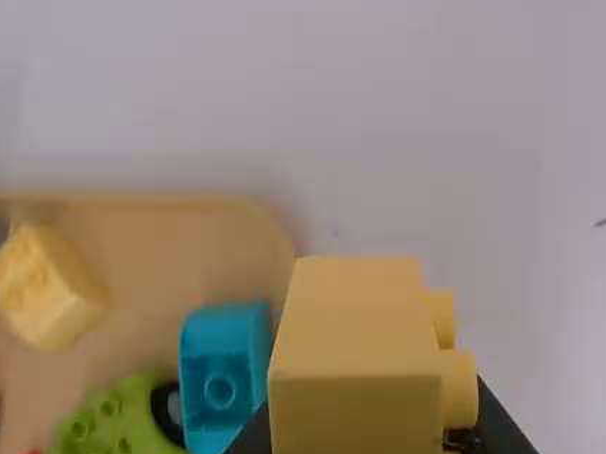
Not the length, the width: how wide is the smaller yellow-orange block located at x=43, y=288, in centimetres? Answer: 5.1cm
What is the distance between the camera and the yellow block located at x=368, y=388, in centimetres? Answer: 5.6cm
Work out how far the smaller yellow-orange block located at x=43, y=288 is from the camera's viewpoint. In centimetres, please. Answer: 23.7cm
